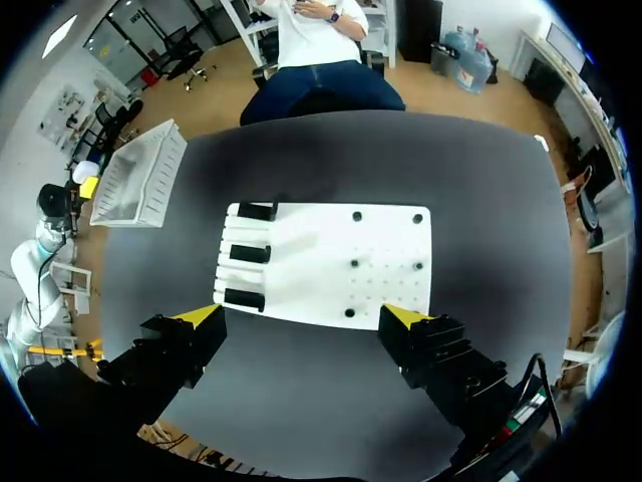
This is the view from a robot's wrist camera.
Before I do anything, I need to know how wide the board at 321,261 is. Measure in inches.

6.3 in

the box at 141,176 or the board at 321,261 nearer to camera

the board

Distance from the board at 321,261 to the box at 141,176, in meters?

0.562 m

